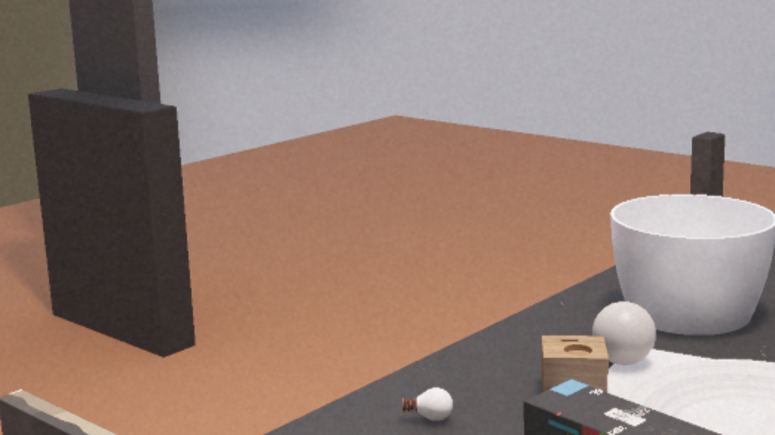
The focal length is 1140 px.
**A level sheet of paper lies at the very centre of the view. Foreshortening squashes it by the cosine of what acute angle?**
Roughly 74°

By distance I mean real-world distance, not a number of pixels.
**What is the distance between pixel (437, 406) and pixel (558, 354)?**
Roughly 14 cm

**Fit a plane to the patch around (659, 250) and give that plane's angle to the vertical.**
Roughly 3°

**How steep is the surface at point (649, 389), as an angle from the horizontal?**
Roughly 25°

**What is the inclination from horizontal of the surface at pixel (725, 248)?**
Roughly 88°

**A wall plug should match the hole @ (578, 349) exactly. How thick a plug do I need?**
Roughly 3 cm

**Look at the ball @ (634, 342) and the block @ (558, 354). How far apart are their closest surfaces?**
Roughly 2 cm

